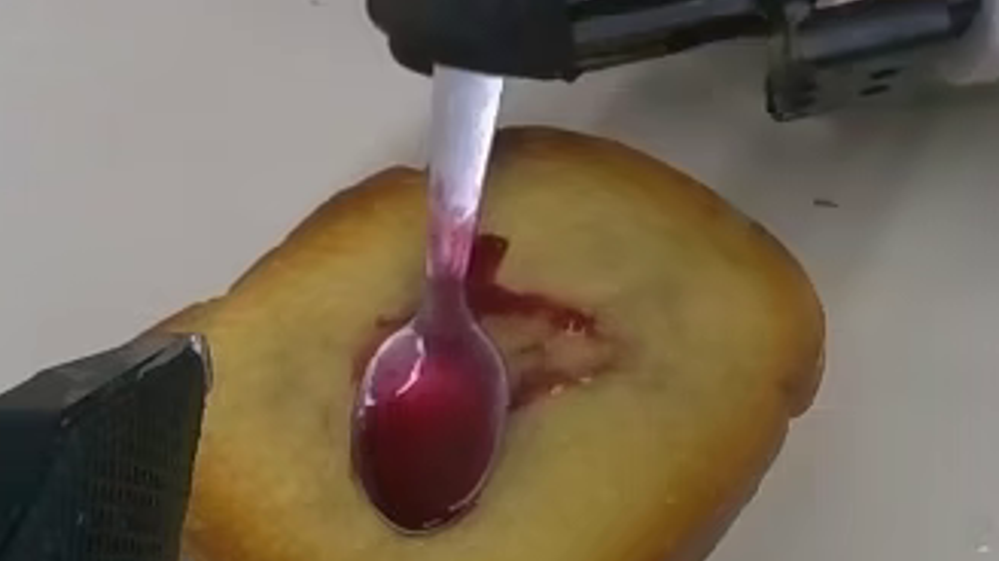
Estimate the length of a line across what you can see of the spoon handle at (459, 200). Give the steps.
Actual size ≈ 4.2 cm
Opposite edges: (454, 280), (468, 70)
Apparent size = √((468 - 454)² + (280 - 70)²) = 210 px
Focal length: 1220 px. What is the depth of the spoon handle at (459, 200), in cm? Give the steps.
Distance from the camera = focal length · actual size / apparent size = 1220 · 4.2 / 210 = 24.4 cm
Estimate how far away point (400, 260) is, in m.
0.247
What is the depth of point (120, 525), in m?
0.082
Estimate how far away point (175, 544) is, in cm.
9.9
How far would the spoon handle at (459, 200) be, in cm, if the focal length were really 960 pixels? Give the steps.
Distance from the camera = focal length · actual size / apparent size = 960 · 4.2 / 210 = 19.2 cm
